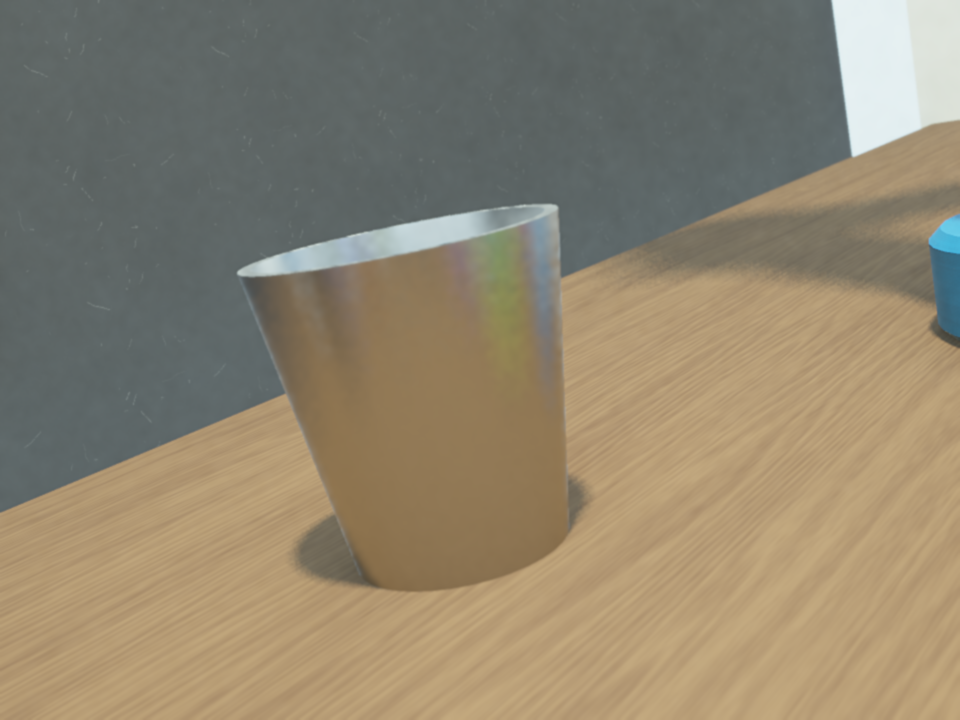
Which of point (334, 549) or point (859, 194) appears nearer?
point (334, 549)

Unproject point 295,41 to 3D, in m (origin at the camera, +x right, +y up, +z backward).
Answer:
(-0.102, 0.176, -0.640)

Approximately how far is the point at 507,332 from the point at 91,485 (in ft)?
0.74

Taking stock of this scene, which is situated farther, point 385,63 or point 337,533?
point 385,63

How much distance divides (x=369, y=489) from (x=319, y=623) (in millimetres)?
31

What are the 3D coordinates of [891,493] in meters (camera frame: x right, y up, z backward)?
(0.092, -0.030, -0.260)

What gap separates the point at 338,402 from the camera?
245 mm

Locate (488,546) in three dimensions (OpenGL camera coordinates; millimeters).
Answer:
(2, -41, -254)

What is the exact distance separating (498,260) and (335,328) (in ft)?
0.12

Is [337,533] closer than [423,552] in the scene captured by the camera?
No

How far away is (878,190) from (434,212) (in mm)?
297

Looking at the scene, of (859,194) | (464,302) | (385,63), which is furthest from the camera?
(859,194)

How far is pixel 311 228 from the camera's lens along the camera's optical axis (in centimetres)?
64.5

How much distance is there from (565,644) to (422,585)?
4.8cm

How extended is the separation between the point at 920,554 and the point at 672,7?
82.2cm

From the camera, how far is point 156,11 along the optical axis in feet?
1.86

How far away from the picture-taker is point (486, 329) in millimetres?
240

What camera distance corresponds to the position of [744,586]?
0.23 m

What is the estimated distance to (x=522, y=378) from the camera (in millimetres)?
249

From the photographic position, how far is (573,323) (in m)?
0.53

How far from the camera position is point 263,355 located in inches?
24.24

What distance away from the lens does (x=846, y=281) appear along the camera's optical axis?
500 mm

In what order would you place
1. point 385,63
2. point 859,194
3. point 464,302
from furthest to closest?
1. point 859,194
2. point 385,63
3. point 464,302
